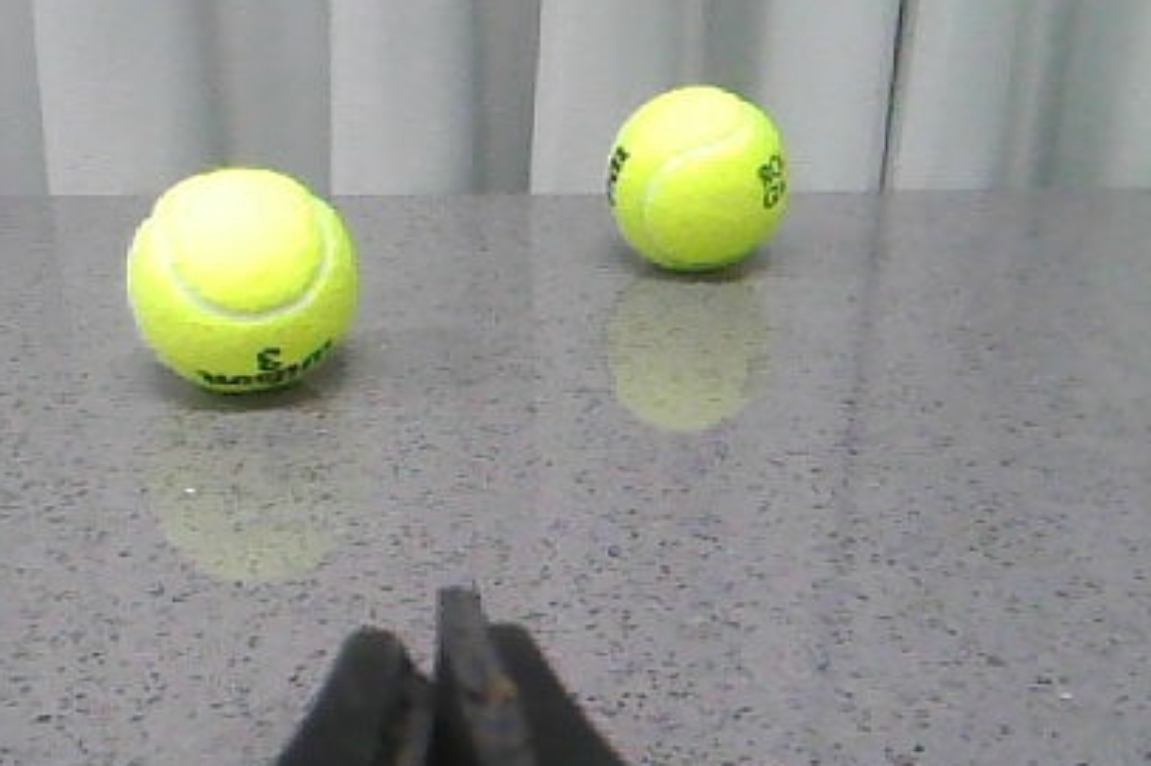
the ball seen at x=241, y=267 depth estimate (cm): 39.9
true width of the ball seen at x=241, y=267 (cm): 6.8
